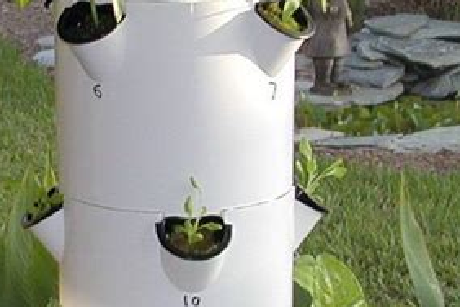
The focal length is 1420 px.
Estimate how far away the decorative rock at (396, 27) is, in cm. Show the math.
Endpoints: (363, 25), (425, 25)
Real size: about 19.1 cm
Size in the image = 425 - 363 = 62 px
Depth = focal length * real size / size in the image = 1420 * 19.1 / 62 = 437.5 cm
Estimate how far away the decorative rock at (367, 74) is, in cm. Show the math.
Endpoints: (340, 75), (403, 75)
Real size: about 18.0 cm
Size in the image = 403 - 340 = 63 px
Depth = focal length * real size / size in the image = 1420 * 18.0 / 63 = 405.7 cm
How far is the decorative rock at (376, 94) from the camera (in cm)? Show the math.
Endpoints: (342, 96), (402, 93)
Real size: about 16.9 cm
Size in the image = sqrt((402 - 342)^2 + (96 - 93)^2) = 60 px
Depth = focal length * real size / size in the image = 1420 * 16.9 / 60 = 400.0 cm
